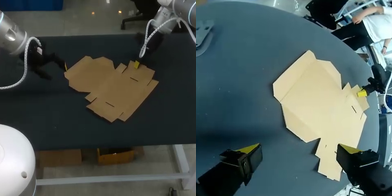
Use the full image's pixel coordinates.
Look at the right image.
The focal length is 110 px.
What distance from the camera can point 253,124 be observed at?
18.5 cm

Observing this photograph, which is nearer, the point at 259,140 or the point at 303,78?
the point at 259,140

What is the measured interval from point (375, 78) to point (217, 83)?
52.3 centimetres

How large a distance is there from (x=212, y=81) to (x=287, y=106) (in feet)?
0.551

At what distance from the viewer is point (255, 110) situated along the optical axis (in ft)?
0.637

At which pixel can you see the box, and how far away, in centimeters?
[322,103], 28.7 centimeters

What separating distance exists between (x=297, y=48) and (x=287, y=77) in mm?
107

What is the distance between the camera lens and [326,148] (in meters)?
0.265

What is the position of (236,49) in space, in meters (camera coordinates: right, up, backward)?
(-0.129, 0.112, -0.194)

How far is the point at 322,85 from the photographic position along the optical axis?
0.989 feet

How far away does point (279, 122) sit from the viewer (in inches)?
8.41

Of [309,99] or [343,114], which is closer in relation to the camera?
[309,99]

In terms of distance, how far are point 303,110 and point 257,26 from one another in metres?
0.260

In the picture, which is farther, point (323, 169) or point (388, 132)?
point (388, 132)

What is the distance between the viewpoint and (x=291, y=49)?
27.1 cm

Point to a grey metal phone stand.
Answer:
(197, 35)

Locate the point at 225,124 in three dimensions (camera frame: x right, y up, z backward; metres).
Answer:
(-0.124, -0.044, -0.158)

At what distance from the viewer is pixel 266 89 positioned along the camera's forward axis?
0.215 meters

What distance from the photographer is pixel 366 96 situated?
49.4cm
